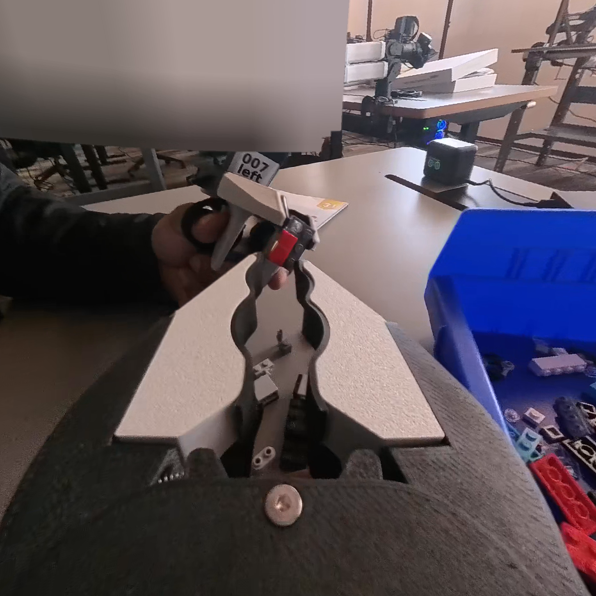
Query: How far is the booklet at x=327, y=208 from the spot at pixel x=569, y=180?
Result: About 317.0 centimeters apart.
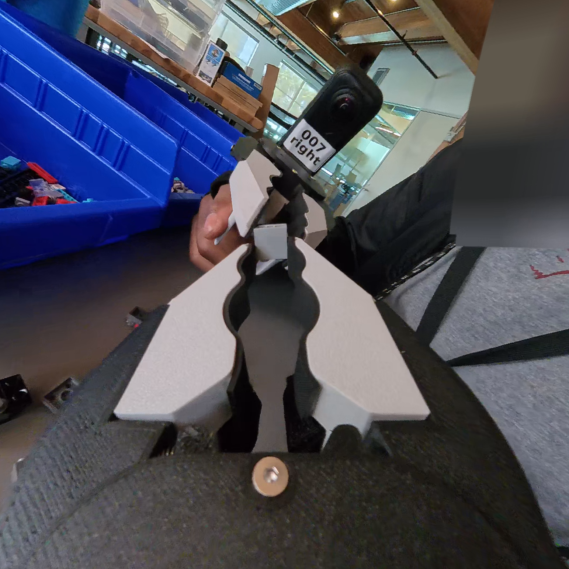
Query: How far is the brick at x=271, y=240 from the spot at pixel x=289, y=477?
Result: About 10.6 centimeters apart.
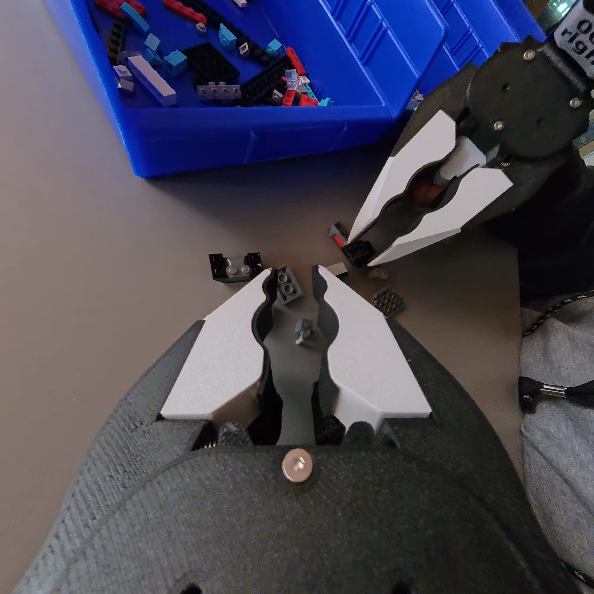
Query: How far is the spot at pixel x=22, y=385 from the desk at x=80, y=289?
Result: About 4.6 centimeters apart.
